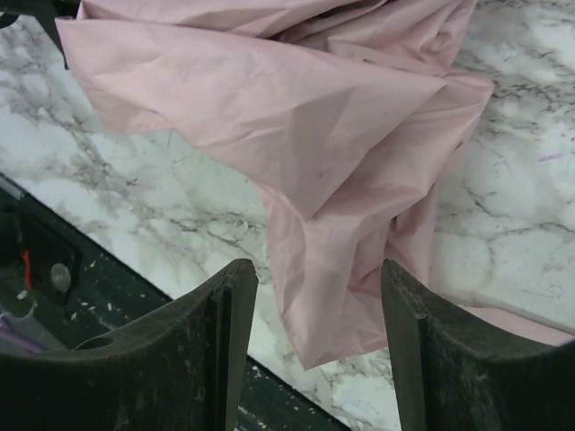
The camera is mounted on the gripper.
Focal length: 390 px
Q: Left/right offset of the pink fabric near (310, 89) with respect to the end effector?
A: left by 2 millimeters
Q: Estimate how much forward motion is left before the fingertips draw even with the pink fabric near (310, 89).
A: 48 millimeters
